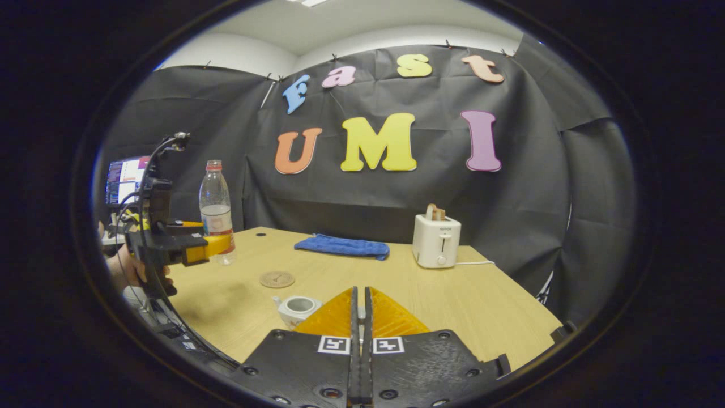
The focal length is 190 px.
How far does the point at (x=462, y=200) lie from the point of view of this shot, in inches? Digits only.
27.3
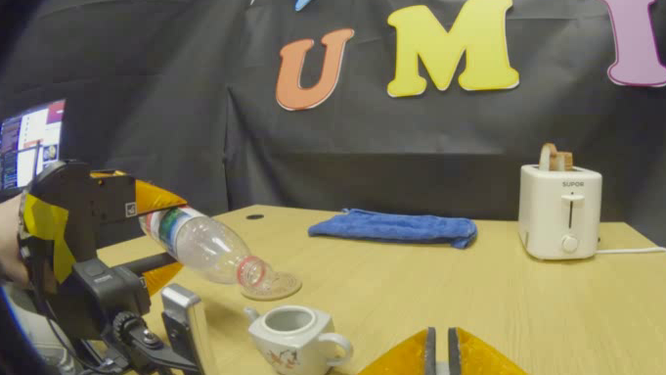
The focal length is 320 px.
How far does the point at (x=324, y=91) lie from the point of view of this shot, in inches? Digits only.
41.6
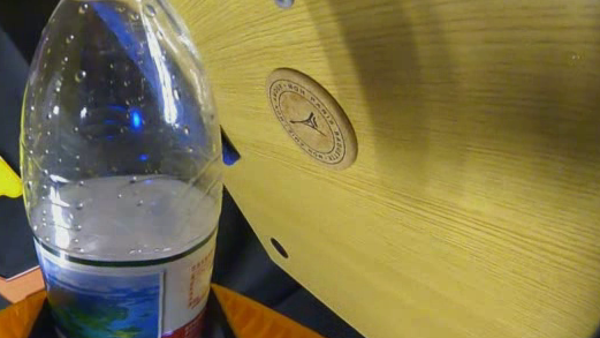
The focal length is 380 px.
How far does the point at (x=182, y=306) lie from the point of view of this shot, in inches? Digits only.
4.1
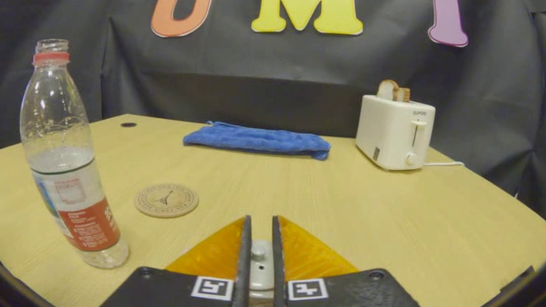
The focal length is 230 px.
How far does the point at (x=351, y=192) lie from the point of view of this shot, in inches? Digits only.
14.8
